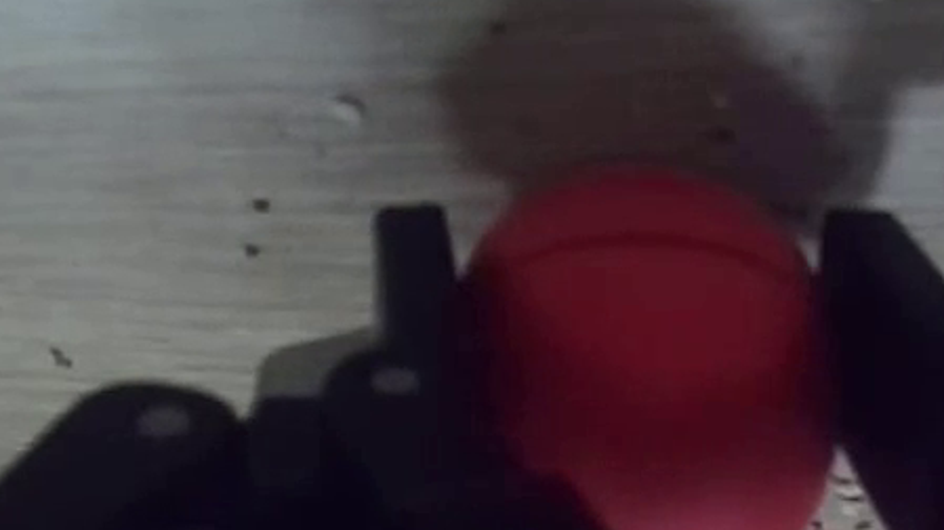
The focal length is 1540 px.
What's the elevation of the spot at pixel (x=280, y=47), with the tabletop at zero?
Its height is 0.0 cm.
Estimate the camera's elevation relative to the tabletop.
The camera is at 12.2 cm.
